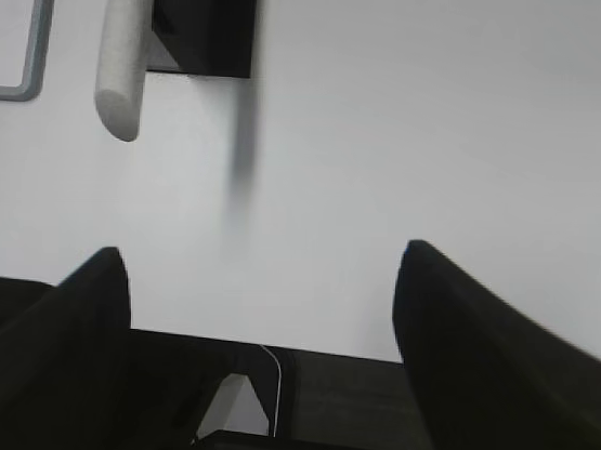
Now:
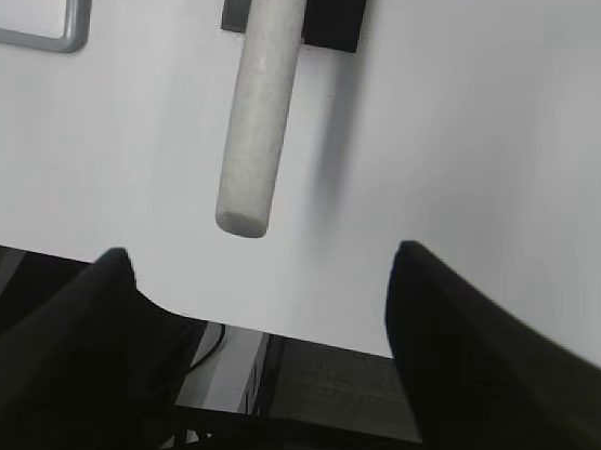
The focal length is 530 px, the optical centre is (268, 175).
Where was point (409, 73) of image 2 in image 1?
[295, 89]
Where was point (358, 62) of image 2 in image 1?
[254, 85]
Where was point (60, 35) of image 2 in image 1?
[18, 84]
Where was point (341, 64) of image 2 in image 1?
[241, 89]
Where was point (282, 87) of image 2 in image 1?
[137, 4]
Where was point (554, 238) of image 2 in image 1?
[443, 215]
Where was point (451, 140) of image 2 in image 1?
[337, 138]
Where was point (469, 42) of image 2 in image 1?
[337, 62]
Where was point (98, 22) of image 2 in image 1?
[50, 76]
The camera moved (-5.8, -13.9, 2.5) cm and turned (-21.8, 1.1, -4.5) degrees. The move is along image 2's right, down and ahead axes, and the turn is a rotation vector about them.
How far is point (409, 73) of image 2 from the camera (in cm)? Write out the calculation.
Same point in image 1: (295, 89)
Lens distortion: small
Without the rotation = (295, 89) rotated by (21.8, -1.1, 4.5) degrees = (304, -141)
Shift in y = -141 − 73 = -214 px
Pixels from centre = -141 − 175 = -316 px
Depth = (focal length × move down − pixels from centre × move ahead) / shift = (530 × (-13.9) − (-316) × 2.5) / (-214) = (-7367 − (-790)) / (-214) = -6577 / (-214) = 30.7 cm
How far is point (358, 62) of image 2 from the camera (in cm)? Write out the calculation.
Same point in image 1: (254, 85)
Lens distortion: small
Without the rotation = (254, 85) rotated by (21.8, -1.1, 4.5) degrees = (258, -150)
Shift in y = -150 − 62 = -212 px
Pixels from centre = -150 − 175 = -325 px
Depth = (focal length × move down − pixels from centre × move ahead) / shift = (530 × (-13.9) − (-325) × 2.5) / (-212) = (-7367 − (-812.5)) / (-212) = -6554.5 / (-212) = 30.9 cm
